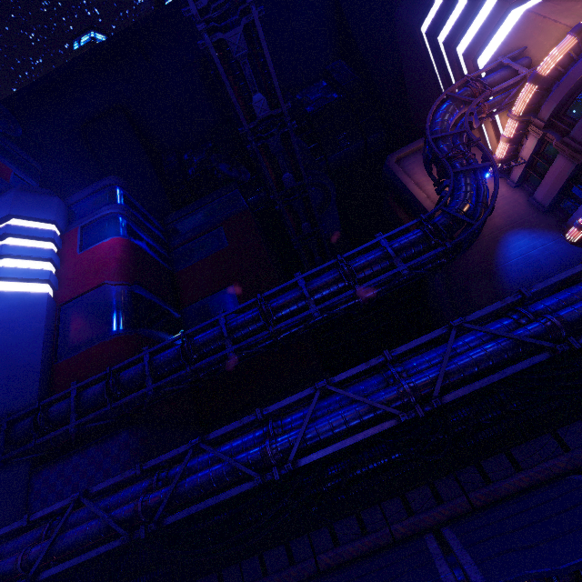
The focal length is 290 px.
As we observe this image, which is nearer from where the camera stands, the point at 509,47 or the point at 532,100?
the point at 532,100

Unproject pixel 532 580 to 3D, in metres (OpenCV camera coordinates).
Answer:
(6.67, 8.00, 8.04)

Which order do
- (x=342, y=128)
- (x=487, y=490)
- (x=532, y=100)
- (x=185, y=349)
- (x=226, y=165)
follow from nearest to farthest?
(x=487, y=490)
(x=185, y=349)
(x=532, y=100)
(x=226, y=165)
(x=342, y=128)

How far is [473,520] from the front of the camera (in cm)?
793

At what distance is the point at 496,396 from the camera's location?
10.9 meters

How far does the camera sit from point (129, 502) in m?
11.2

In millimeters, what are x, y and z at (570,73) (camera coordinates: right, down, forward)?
(15946, -12419, 16594)

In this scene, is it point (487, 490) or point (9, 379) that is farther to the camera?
point (9, 379)

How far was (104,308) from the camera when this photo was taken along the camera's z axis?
22969 millimetres

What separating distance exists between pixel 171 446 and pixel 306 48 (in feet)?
220

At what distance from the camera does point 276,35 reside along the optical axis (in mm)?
51562

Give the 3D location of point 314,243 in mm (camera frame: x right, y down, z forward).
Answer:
(2008, -4135, 25203)

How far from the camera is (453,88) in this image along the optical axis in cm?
1969

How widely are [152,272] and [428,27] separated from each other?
33089mm

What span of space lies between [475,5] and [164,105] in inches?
2006

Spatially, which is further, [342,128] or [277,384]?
[342,128]

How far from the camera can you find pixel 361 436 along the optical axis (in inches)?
365

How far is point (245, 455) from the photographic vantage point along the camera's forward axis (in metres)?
10.0

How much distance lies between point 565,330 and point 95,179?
74948 mm

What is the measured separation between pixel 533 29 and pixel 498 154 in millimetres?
7350

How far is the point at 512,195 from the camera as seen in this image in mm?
22734

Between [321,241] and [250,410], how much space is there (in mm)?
15422

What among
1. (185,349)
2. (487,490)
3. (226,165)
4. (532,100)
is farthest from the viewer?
(226,165)
